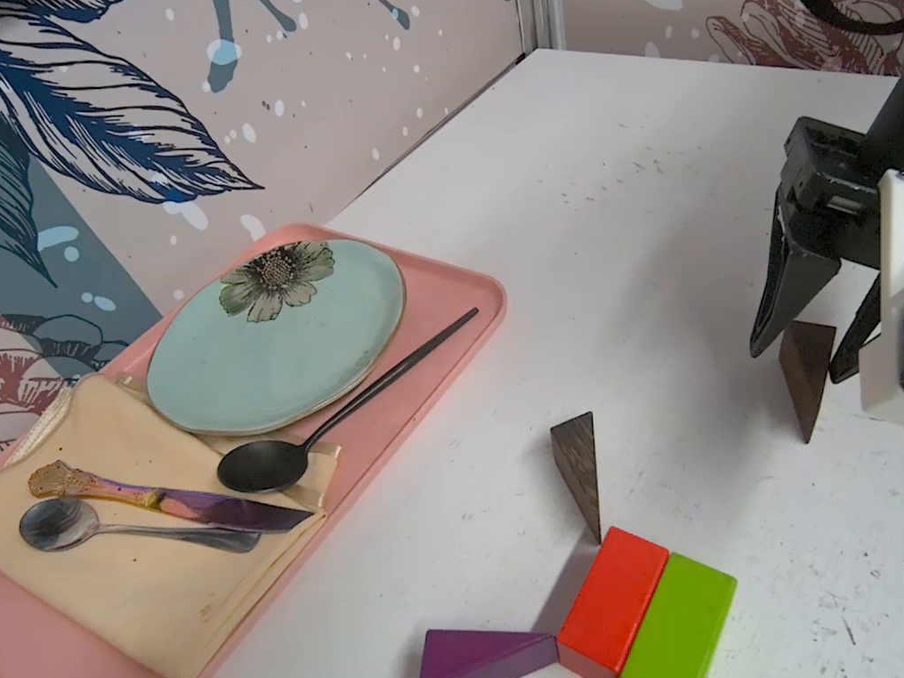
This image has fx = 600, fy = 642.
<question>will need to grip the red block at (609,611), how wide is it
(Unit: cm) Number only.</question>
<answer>2.9</answer>
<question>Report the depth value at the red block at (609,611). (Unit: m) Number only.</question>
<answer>0.264</answer>
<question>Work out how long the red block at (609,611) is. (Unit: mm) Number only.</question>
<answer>63</answer>
